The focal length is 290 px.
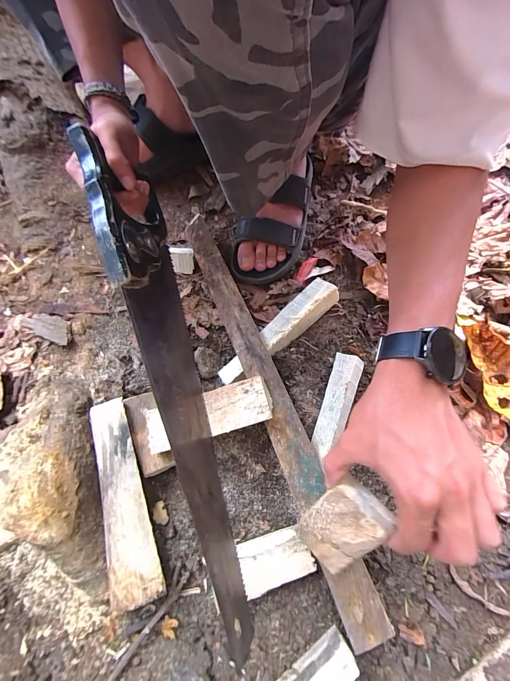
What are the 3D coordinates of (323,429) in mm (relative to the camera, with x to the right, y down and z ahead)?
(91, 119, 391)

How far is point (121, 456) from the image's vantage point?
1.133 ft

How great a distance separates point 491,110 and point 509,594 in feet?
1.635

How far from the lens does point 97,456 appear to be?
13.78 inches

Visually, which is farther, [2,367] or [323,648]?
[2,367]

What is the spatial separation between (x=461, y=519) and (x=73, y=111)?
0.747 metres

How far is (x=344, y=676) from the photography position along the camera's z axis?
27.4cm

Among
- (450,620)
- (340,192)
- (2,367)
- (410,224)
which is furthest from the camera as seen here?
(340,192)

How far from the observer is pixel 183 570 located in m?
0.336

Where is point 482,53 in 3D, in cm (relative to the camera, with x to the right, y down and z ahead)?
(13.4, -16.9, 17.3)

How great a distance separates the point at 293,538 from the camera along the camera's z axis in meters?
0.344

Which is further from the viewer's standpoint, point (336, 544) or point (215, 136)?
point (336, 544)

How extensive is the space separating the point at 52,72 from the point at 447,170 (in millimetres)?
648

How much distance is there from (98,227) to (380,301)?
0.392m

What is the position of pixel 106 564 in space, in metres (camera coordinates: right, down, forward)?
(-0.163, 0.246, 0.323)

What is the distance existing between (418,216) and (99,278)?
1.468 feet

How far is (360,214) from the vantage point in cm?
52.2

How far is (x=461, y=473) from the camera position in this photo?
0.651ft

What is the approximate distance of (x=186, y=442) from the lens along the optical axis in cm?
29.2

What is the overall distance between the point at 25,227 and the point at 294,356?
18.47 inches

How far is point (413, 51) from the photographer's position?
186mm

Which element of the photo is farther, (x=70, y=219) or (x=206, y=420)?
(x=70, y=219)

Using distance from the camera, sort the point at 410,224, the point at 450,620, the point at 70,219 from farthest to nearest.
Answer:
1. the point at 70,219
2. the point at 450,620
3. the point at 410,224
